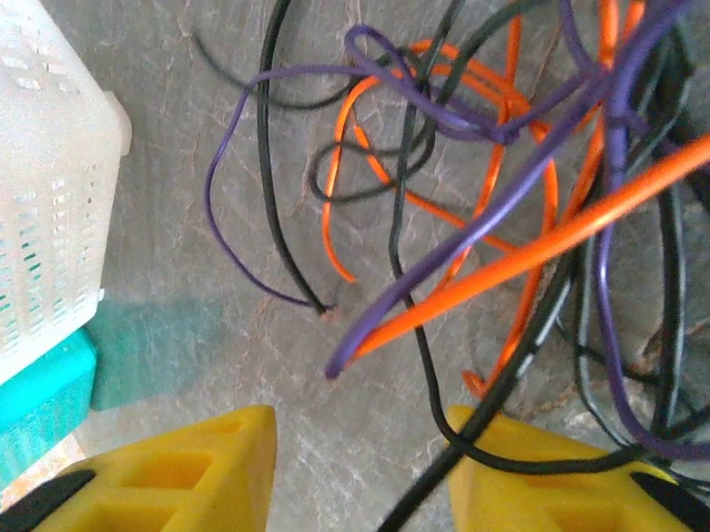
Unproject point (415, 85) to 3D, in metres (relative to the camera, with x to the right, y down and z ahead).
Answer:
(0.012, -0.039, 0.096)

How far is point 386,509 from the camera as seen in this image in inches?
6.59

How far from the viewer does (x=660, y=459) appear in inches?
3.38

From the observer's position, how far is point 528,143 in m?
0.087

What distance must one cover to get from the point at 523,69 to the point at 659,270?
0.046 m

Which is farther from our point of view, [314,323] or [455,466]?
[314,323]

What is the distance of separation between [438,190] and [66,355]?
0.370 metres

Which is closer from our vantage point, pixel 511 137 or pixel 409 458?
pixel 511 137

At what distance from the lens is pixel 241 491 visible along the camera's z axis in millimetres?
69

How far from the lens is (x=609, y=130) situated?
0.067m

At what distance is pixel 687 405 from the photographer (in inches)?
3.32

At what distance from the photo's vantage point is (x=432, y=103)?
0.094 m

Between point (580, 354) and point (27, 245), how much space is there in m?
0.209

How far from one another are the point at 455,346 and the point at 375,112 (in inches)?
2.55

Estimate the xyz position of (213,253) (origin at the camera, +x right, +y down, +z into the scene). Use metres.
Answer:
(-0.062, -0.004, 0.184)

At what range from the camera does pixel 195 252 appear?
0.638ft

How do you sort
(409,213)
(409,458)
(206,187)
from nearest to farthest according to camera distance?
(409,213)
(409,458)
(206,187)
